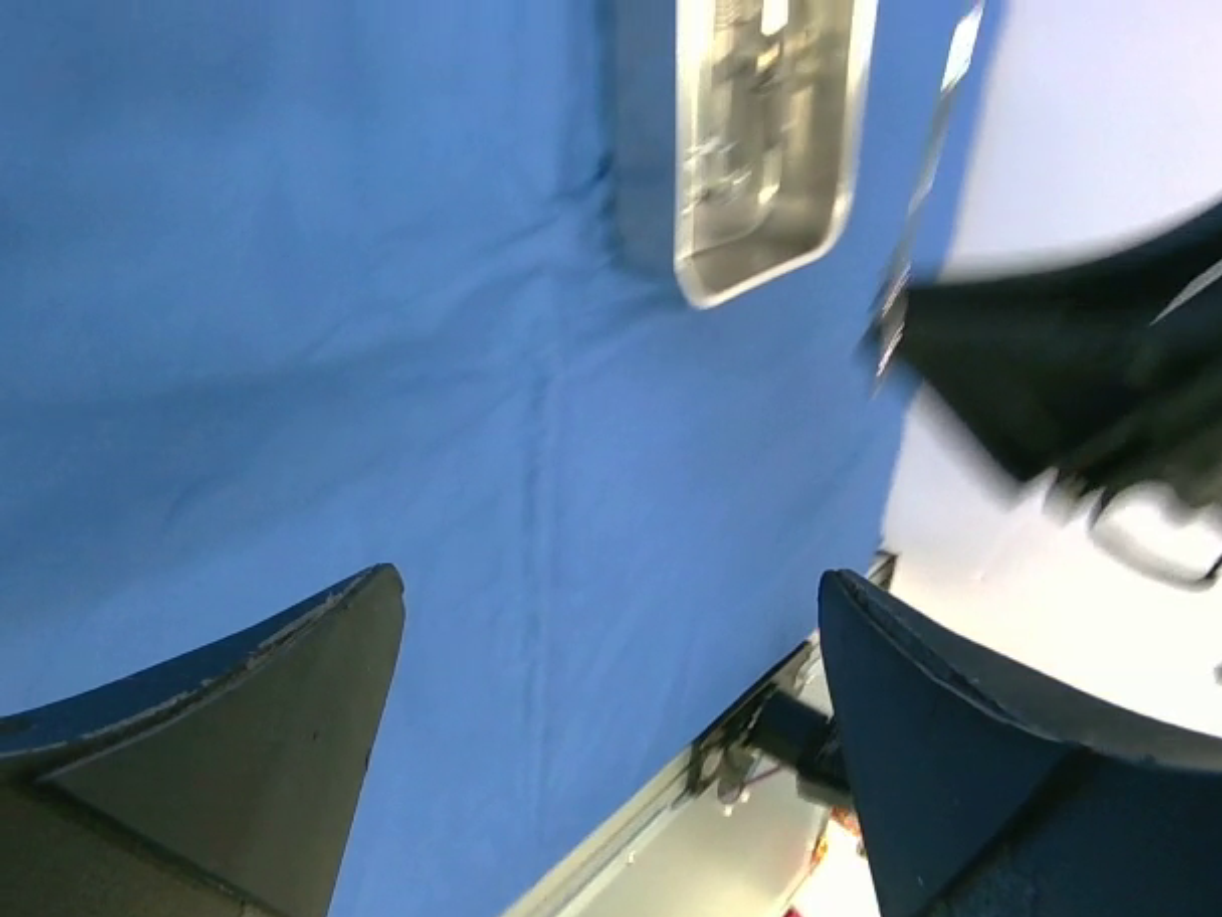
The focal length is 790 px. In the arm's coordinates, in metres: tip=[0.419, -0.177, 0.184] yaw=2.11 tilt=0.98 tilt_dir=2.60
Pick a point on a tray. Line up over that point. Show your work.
Tray: pixel (756, 143)
Spot straight below the gripper: (203, 394)
Gap right in the picture ≈ 0.309 m
Gap up in the picture ≈ 0.053 m
Picture right, in the arm's axes = (cos(yaw), sin(yaw)) = (cos(2.11), sin(2.11)) = (-0.513, 0.858)
Picture up, in the arm's axes = (-sin(yaw), cos(yaw)) = (-0.858, -0.513)
Move = gap right × picture right + gap up × picture up = 0.309 × (-0.513, 0.858) + 0.053 × (-0.858, -0.513) = (-0.204, 0.238) m
Goal = tip + move = (0.419, -0.177) + (-0.204, 0.238) = (0.215, 0.061) m
Distance to move = √((-0.204)² + 0.238²) = 0.313 m
Lined up before the move (within 0.02 m)? 0.313 ≥ 0.02, so no
